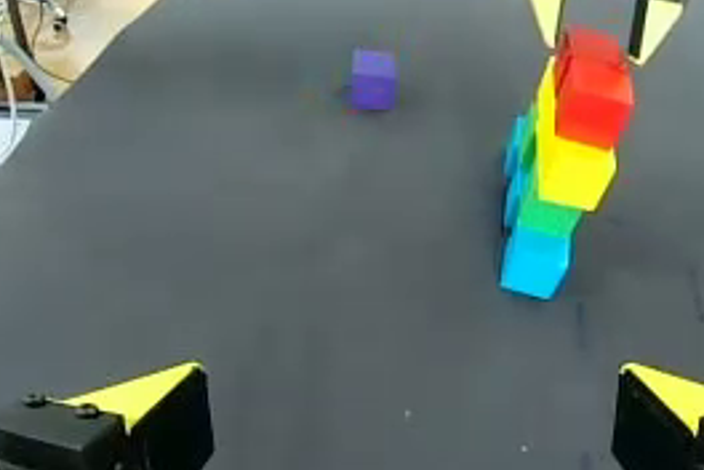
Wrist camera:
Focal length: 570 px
Input: If a cord tied at the lens exactly reached the purple cube at x=372, y=68, would it be too short for the red cube at x=596, y=94? Answer in JSON.
Output: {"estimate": "no"}
Input: Moving leftward in the image from the purple cube at x=372, y=68, is the gripper heading away from or toward the red cube at x=596, y=94? Answer in JSON.
Output: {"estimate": "away from"}
Input: By the rule that equal-sized things look smaller with distance, which of two equal-sized objects at these positions would seem smallest, the yellow cube at x=572, y=174 or the purple cube at x=372, y=68? Answer in JSON.
Output: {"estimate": "the purple cube"}
Input: With pixel x increasing to the right, is the red cube at x=596, y=94's x-coordinate minus the image centre's x negative or positive? Answer in JSON.
Output: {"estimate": "positive"}
Input: If the photo were rotated a quarter turn counterclockwise, would the yellow cube at x=572, y=174 end up nearer the bottom or top? Answer in JSON.
Output: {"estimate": "top"}
Input: If the gripper were directly over the yellow cube at x=572, y=174 but should be over the purple cube at x=372, y=68, which way should it shift to correct the error, right or left? Answer in JSON.
Output: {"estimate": "left"}
